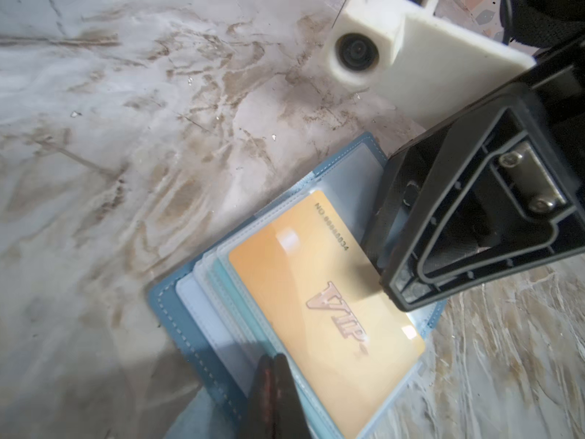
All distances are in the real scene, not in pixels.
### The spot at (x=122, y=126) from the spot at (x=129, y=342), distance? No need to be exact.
0.09 m

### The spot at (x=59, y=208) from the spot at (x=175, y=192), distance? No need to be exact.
0.04 m

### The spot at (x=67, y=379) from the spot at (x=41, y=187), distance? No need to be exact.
0.07 m

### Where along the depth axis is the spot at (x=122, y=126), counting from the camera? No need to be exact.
0.12 m

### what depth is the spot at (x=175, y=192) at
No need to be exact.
0.12 m

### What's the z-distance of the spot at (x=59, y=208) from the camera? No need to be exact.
0.09 m

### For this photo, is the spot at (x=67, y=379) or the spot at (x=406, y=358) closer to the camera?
the spot at (x=67, y=379)

